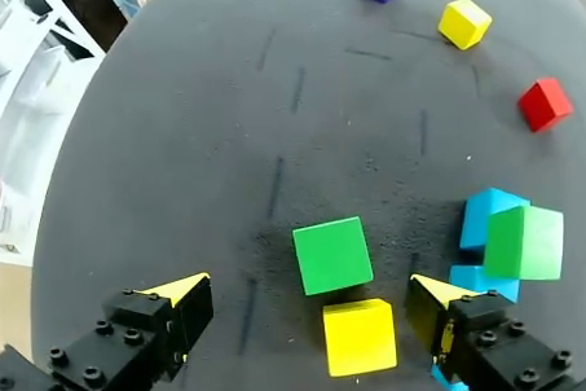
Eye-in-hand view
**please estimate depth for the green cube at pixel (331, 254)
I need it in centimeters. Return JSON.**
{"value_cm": 11.3}

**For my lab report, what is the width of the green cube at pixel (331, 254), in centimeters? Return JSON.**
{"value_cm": 3.1}

